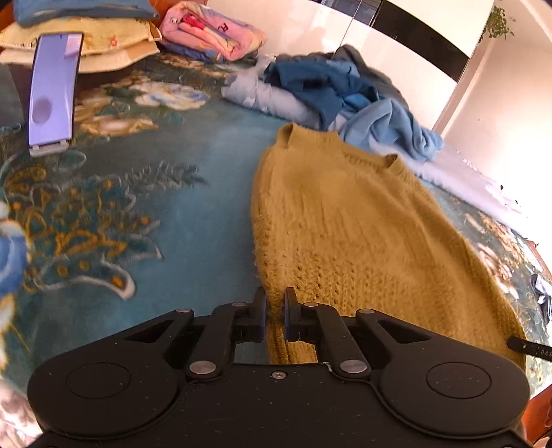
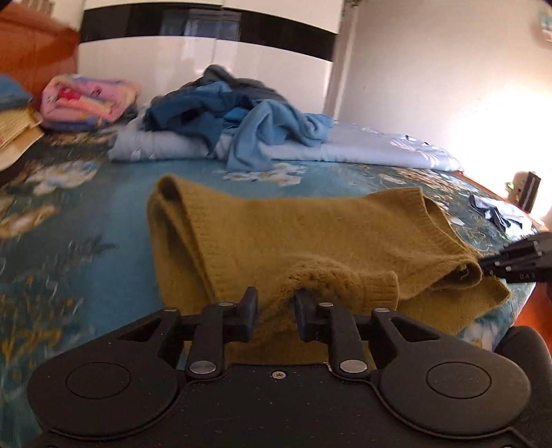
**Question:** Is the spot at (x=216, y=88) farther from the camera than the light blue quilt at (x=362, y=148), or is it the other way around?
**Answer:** Of the spot at (x=216, y=88) and the light blue quilt at (x=362, y=148), the camera is farther from the light blue quilt at (x=362, y=148).

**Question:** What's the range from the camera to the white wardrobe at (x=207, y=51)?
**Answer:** As far as I can tell, the white wardrobe at (x=207, y=51) is 151.6 centimetres from the camera.

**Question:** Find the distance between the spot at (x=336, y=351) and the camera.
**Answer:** The camera's distance to the spot at (x=336, y=351) comes out to 6.7 centimetres.

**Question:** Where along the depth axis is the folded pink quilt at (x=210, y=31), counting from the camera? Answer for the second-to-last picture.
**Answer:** Relative to the camera, the folded pink quilt at (x=210, y=31) sits at a depth of 82.1 centimetres.

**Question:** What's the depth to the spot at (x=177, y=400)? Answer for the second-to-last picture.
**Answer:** The depth of the spot at (x=177, y=400) is 4.6 centimetres.

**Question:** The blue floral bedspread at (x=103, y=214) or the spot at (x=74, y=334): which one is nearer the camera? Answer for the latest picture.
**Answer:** Between the blue floral bedspread at (x=103, y=214) and the spot at (x=74, y=334), the lens is nearest to the spot at (x=74, y=334).

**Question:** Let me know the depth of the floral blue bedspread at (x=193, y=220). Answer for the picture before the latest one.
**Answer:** The floral blue bedspread at (x=193, y=220) has a depth from the camera of 24.1 centimetres.

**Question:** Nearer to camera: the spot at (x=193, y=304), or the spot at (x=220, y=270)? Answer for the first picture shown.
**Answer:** Checking the spot at (x=193, y=304) against the spot at (x=220, y=270), the one with less depth is the spot at (x=193, y=304).

